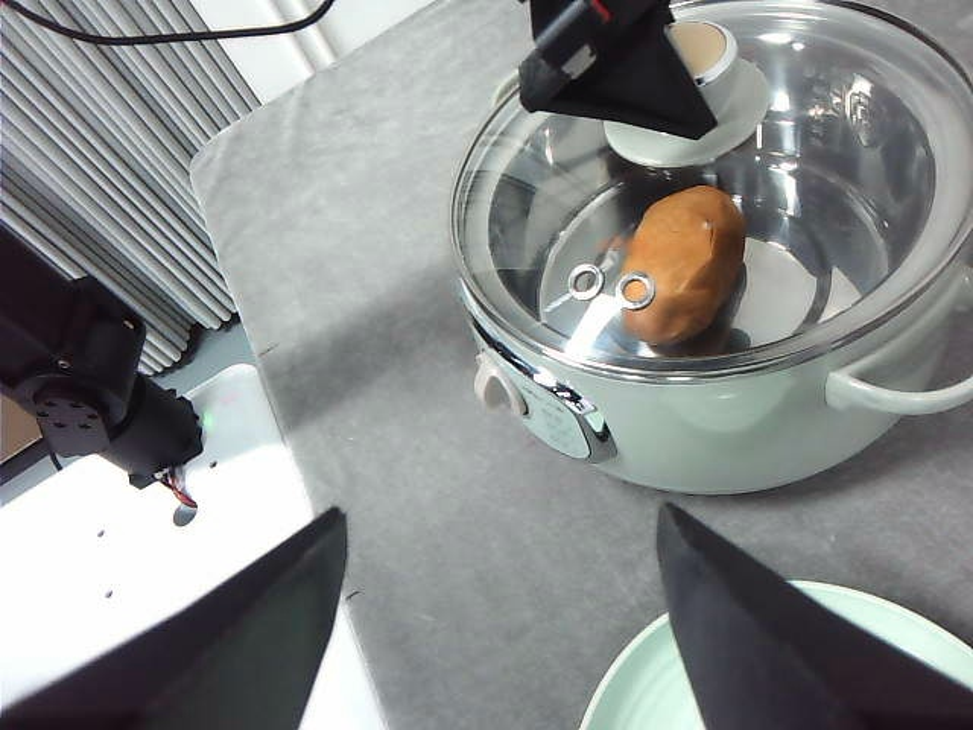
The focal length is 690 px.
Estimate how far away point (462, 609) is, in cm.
38.5
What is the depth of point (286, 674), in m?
0.096
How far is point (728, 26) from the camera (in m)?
0.363
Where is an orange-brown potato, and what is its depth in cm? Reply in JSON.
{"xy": [687, 242], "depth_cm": 34.2}
